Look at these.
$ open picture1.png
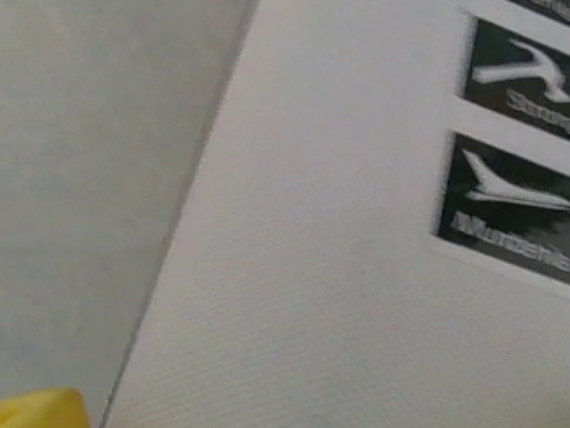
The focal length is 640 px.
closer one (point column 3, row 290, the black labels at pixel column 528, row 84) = the black labels at pixel column 528, row 84
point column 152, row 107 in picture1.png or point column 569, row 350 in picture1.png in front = point column 569, row 350 in picture1.png
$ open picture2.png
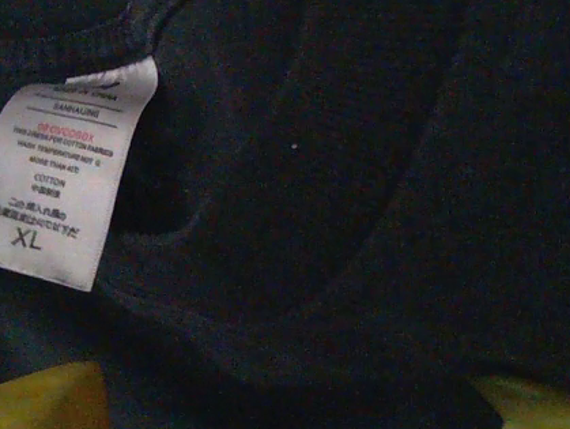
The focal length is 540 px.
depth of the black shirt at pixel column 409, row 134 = 7.9 cm
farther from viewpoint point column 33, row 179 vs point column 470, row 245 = point column 33, row 179
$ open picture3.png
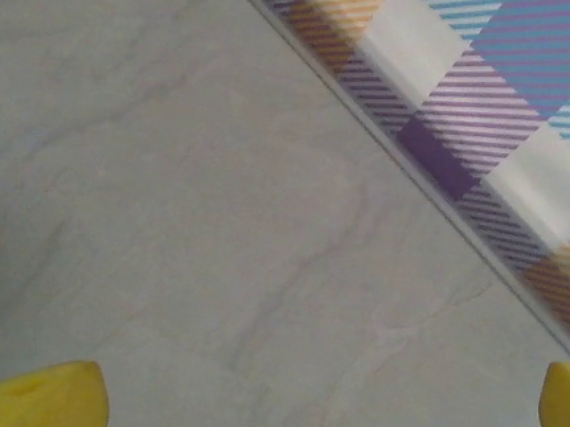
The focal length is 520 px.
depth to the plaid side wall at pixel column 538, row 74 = 38.3 cm
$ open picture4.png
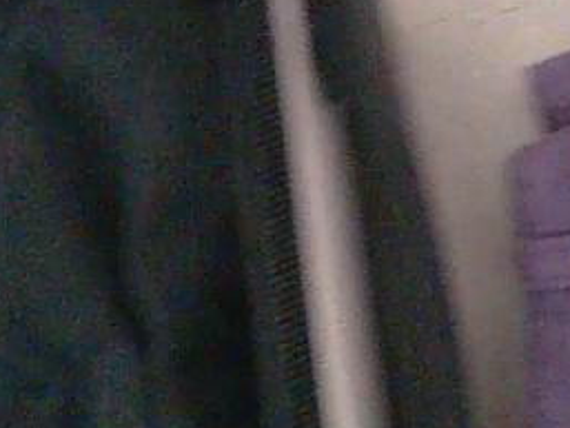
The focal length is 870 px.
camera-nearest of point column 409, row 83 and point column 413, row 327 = point column 413, row 327
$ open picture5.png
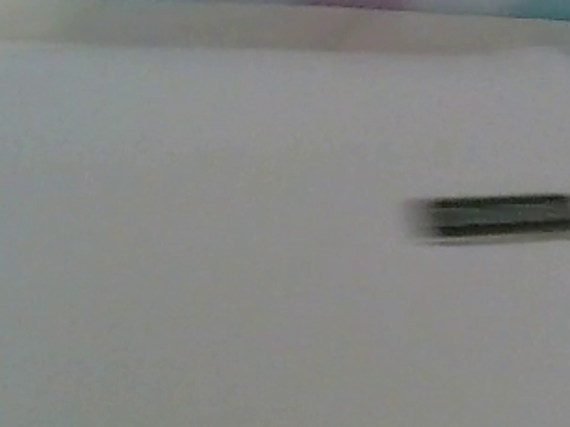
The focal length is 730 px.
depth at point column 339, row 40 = 52.8 cm
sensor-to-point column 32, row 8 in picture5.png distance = 49.9 cm
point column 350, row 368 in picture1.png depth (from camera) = 9.6 cm
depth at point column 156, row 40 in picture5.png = 50.2 cm
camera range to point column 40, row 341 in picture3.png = 27.3 cm
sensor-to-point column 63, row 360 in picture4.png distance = 23.4 cm
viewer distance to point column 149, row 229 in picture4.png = 22.7 cm
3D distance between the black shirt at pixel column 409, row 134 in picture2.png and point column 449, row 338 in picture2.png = 3.2 cm
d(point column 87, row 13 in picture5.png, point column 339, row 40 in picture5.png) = 16.5 cm
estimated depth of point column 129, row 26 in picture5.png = 50.4 cm
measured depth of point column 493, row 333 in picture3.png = 36.8 cm
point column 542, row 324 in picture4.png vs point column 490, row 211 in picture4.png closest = point column 542, row 324 in picture4.png
